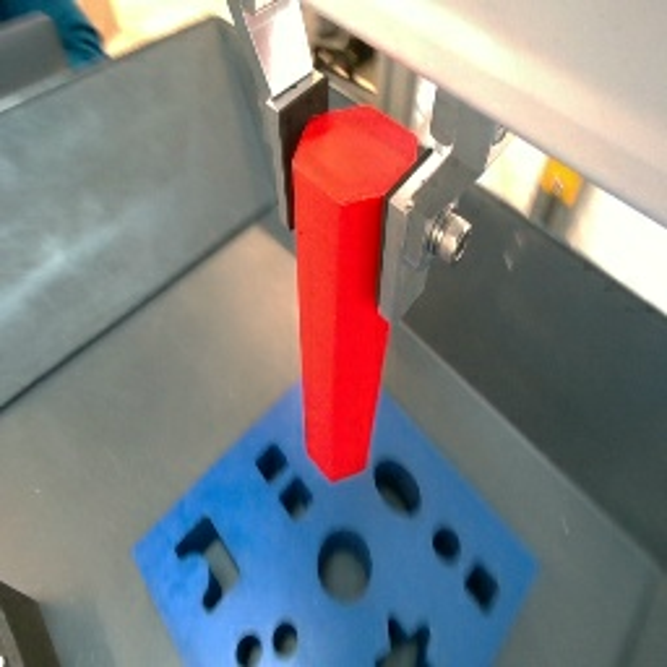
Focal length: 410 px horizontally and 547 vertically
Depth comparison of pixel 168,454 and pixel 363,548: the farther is pixel 168,454.
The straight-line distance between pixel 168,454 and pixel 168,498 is 3.6 cm.
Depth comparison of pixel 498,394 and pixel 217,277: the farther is pixel 217,277.
